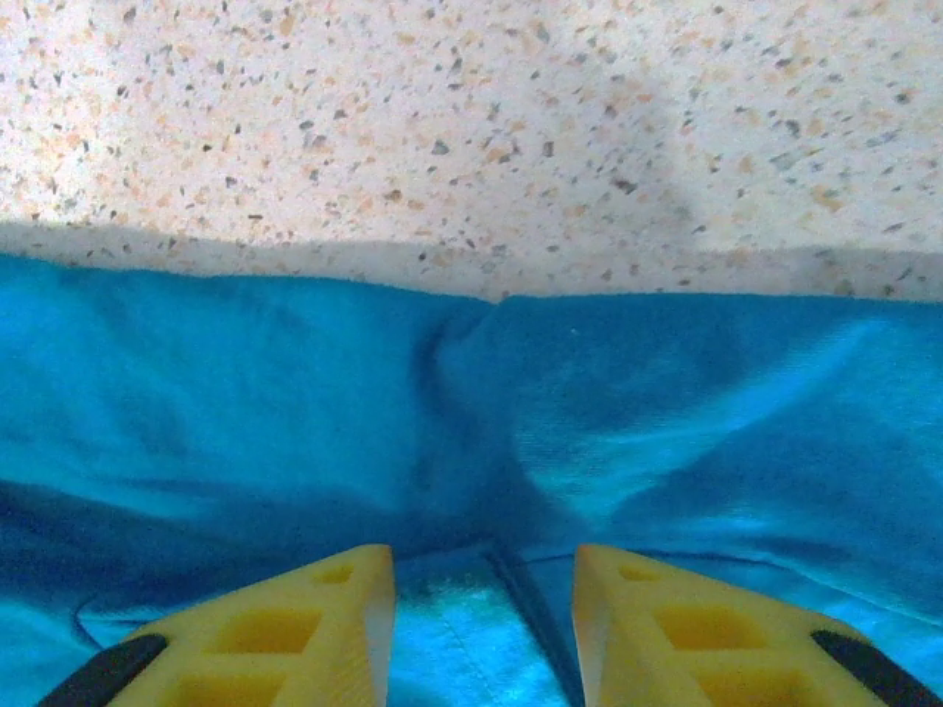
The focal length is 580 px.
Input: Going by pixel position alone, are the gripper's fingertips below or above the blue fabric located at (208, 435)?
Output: below
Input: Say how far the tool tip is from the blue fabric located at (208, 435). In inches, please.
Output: 2.7 inches
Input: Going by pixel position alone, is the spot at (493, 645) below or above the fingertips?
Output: below
